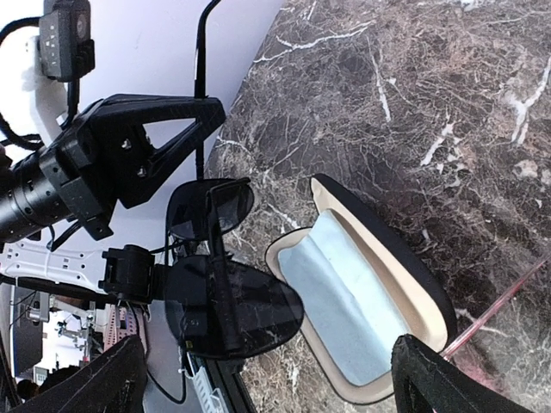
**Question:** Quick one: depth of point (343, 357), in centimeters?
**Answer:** approx. 17.8 cm

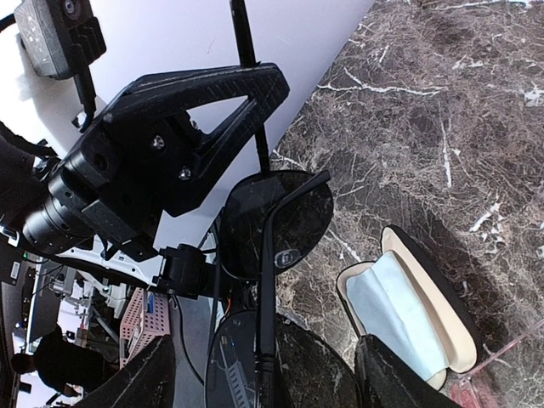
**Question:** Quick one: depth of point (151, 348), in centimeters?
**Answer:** approx. 8.1 cm

